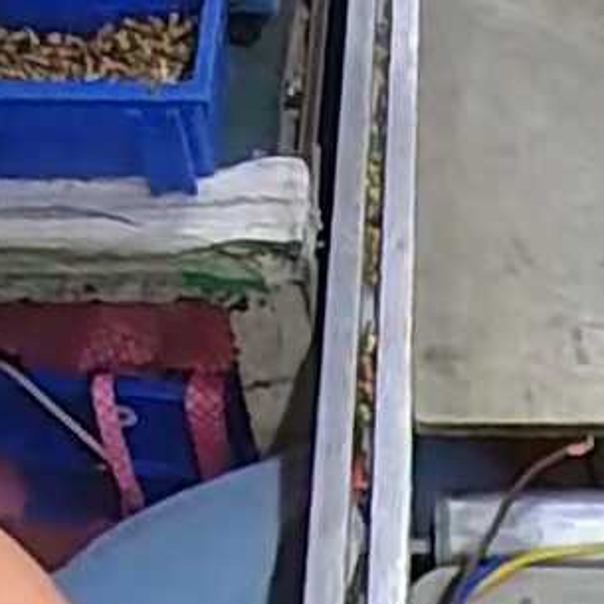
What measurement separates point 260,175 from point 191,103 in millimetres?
63

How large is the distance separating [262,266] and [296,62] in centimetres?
13.4

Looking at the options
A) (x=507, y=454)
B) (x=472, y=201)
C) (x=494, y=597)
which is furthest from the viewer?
(x=472, y=201)

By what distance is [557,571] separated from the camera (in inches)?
21.25

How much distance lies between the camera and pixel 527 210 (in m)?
0.64

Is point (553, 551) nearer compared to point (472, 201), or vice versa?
point (553, 551)

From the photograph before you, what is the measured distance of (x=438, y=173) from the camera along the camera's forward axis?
2.191ft

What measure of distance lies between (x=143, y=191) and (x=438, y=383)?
16.3 cm

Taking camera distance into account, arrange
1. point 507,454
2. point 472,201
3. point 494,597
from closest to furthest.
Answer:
1. point 494,597
2. point 507,454
3. point 472,201

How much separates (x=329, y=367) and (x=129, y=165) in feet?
0.43

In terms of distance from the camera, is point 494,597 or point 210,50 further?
point 210,50

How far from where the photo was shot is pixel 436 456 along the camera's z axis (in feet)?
1.93

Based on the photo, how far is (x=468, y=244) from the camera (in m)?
0.64

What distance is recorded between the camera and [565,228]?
2.073ft

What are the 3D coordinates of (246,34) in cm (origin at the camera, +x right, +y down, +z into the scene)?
(-2.9, -13.6, 69.7)

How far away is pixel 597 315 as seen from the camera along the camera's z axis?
1.980ft

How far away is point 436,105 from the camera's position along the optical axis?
2.277 feet

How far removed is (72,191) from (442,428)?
0.20 m

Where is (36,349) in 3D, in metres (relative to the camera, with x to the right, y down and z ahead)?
(-0.160, 0.028, 0.850)

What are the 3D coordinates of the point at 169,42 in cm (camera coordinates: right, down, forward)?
(-6.3, -12.3, 64.9)

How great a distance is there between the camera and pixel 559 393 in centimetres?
58.6

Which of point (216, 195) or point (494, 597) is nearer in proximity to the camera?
point (494, 597)
